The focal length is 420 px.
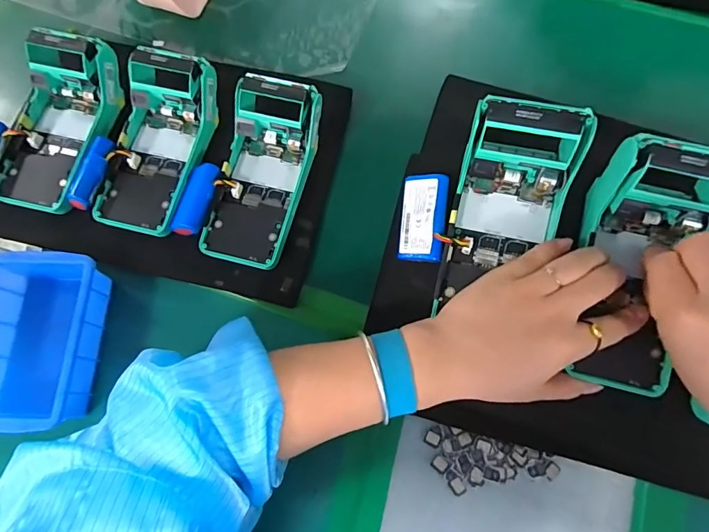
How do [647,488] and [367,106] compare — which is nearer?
[647,488]

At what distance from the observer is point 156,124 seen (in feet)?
1.377

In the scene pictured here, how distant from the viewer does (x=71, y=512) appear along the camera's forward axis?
20.1 centimetres

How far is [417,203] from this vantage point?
0.330 m

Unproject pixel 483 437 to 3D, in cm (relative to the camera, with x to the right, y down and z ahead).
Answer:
(11.2, 14.8, 36.9)

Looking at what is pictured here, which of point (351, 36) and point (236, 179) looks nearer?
point (236, 179)

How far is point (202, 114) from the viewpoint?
404 mm

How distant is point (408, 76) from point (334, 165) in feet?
0.446

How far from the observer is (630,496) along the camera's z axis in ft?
1.174

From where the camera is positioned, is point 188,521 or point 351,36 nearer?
point 188,521

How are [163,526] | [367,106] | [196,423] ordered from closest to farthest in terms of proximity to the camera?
[163,526]
[196,423]
[367,106]

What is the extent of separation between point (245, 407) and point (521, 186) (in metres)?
0.253

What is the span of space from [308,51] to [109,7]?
25.5cm

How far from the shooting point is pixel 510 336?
277 mm

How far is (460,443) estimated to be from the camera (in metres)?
0.366

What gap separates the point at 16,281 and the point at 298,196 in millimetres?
267

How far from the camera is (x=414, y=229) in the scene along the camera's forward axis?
32.8 centimetres

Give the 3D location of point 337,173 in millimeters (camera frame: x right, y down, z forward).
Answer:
(-18, -97, 439)

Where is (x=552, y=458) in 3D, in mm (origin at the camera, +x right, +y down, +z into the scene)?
(169, 164, 365)

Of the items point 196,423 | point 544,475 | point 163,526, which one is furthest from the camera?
point 544,475

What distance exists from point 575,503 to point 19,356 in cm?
50.0

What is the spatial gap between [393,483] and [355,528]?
46mm

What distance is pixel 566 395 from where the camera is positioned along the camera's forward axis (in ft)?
1.003
